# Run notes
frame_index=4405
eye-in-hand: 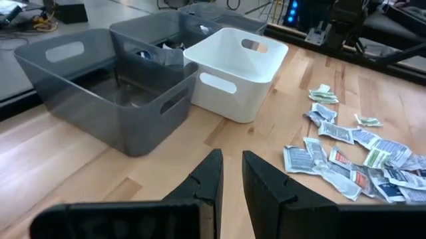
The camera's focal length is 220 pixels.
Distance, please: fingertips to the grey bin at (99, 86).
around 34.6 centimetres
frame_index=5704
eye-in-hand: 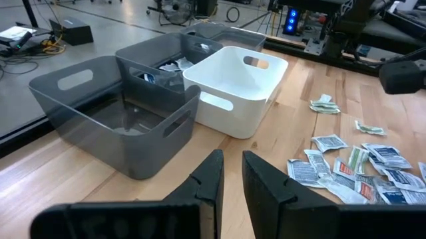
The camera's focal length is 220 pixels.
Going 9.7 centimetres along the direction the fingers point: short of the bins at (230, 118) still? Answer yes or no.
yes
